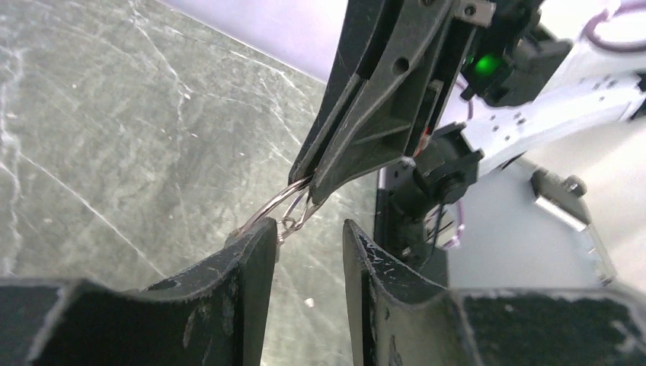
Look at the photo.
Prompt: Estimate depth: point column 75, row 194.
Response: approximately 0.334 m

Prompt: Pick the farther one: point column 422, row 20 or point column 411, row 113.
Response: point column 411, row 113

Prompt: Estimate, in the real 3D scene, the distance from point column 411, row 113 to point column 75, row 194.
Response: approximately 0.340 m

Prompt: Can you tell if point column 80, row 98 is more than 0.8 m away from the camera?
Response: no

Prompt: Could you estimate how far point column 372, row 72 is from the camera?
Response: approximately 0.175 m

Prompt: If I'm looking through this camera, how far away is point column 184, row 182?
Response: approximately 0.395 m

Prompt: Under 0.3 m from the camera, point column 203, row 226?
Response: no

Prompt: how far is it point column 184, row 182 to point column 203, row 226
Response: approximately 0.063 m

